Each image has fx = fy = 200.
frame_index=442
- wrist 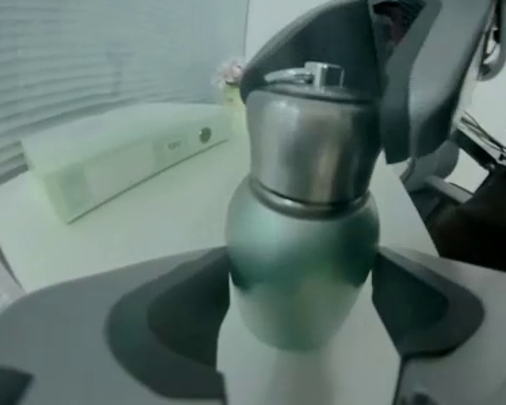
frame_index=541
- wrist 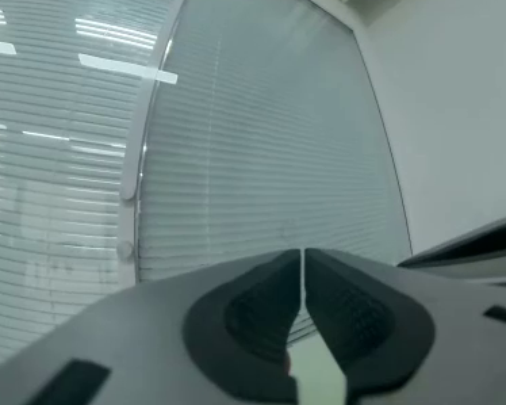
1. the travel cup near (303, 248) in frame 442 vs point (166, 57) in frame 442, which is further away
point (166, 57) in frame 442
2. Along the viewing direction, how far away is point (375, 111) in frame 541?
869 mm
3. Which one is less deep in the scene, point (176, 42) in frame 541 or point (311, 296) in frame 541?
point (311, 296) in frame 541
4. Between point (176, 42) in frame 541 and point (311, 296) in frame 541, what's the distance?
667 mm
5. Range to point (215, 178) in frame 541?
488 mm
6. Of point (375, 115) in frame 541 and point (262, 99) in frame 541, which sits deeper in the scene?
point (375, 115) in frame 541
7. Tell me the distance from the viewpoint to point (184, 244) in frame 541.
444 mm
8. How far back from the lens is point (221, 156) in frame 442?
336 mm
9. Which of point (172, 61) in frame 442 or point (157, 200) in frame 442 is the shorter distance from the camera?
point (157, 200) in frame 442
